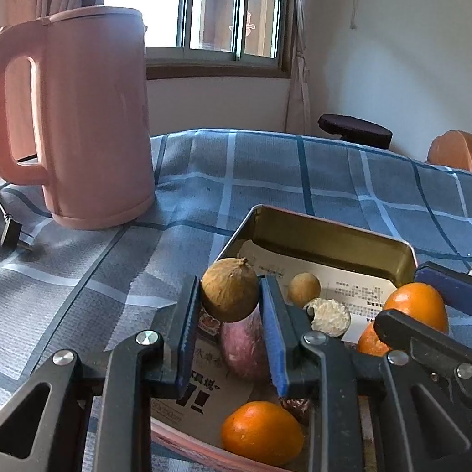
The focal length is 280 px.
the brown round fruit near column 230, row 287_width: 2.3cm
depth at the brown round fruit near column 230, row 287: 10.7cm
